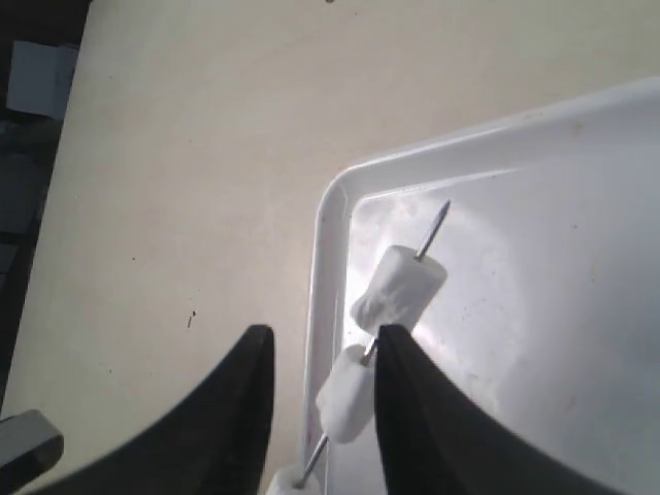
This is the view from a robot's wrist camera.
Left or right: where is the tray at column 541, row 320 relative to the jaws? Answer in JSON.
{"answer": "right"}
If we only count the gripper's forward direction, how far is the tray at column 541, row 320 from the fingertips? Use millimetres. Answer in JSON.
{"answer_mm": 53}
